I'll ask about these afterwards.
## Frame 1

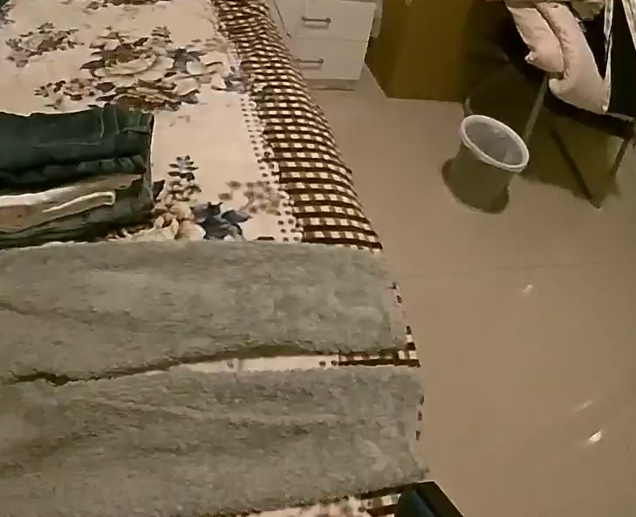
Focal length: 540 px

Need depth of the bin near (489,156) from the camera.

201cm

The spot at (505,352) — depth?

162cm

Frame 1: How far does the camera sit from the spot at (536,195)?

220cm

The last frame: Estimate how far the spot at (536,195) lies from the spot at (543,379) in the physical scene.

90cm

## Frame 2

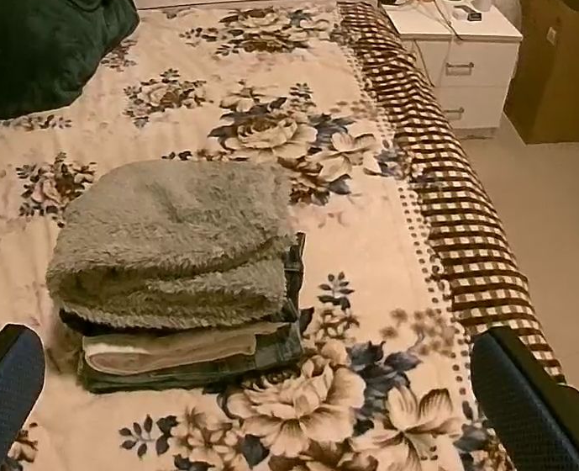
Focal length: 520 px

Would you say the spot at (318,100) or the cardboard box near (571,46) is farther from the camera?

The cardboard box near (571,46)

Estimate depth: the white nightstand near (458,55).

158cm

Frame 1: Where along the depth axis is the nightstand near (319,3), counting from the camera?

198cm

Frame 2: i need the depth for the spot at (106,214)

61cm

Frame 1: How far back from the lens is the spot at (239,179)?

105cm

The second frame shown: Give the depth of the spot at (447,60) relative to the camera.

159cm

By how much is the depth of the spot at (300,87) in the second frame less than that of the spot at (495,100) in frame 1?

117cm

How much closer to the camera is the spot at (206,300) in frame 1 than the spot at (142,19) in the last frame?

66cm

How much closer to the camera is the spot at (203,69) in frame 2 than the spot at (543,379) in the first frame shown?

31cm

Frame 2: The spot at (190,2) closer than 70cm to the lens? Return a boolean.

False

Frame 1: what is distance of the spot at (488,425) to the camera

144cm

